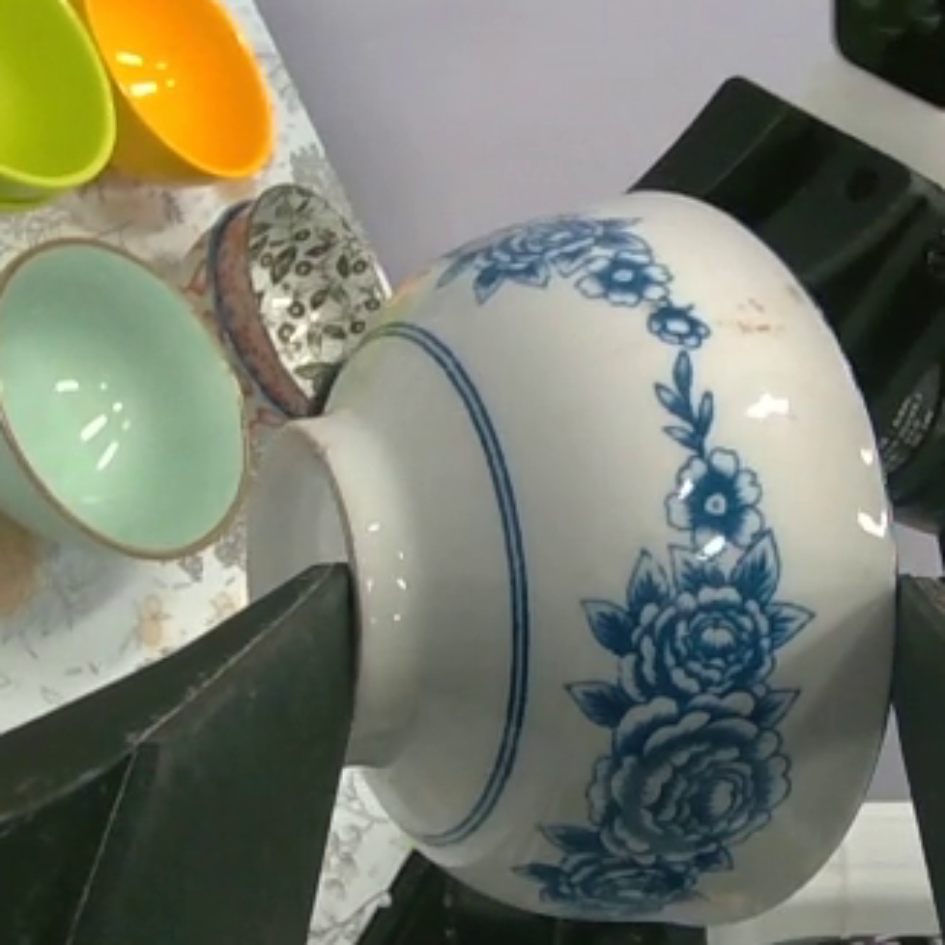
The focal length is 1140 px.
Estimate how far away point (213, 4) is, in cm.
53.9
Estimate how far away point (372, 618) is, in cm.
13.9
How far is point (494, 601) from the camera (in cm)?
13.5
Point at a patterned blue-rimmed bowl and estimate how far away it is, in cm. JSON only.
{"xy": [587, 465], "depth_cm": 13.3}
